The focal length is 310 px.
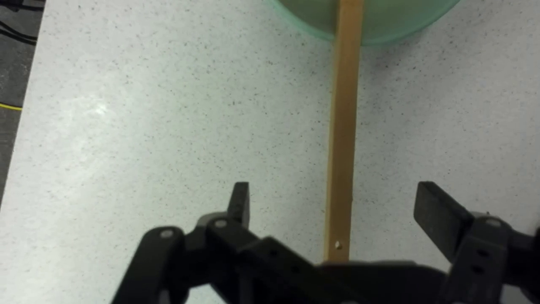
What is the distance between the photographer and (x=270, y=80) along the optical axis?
29.4 centimetres

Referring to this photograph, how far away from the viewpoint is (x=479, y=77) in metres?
0.32

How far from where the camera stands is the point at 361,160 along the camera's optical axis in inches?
13.39

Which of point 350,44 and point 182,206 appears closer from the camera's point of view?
point 350,44

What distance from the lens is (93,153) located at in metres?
0.30

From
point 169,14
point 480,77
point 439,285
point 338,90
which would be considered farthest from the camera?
point 480,77

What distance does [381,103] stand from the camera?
1.043 feet

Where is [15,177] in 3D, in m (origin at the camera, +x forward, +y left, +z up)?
(0.295, 0.243, -0.023)

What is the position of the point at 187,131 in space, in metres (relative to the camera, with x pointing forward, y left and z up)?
(0.301, 0.082, 0.021)

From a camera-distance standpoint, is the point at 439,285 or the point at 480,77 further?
the point at 480,77

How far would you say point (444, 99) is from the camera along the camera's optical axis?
1.070 ft

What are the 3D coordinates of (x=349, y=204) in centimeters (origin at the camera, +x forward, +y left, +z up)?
(18.2, -4.6, -3.0)

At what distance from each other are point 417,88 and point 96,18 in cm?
30.3

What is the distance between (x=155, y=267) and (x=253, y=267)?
3.0 centimetres

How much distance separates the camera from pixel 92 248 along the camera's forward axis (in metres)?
0.34

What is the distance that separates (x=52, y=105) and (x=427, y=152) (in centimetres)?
38.0

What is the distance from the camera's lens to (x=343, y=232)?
0.591 feet

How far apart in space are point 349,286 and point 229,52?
0.24m

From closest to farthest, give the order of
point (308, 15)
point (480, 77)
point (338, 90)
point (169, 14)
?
point (338, 90), point (308, 15), point (169, 14), point (480, 77)

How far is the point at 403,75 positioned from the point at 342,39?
5.80 inches

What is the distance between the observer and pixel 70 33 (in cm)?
25.6

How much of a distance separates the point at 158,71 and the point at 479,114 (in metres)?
0.34

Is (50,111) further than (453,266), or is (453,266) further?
(50,111)
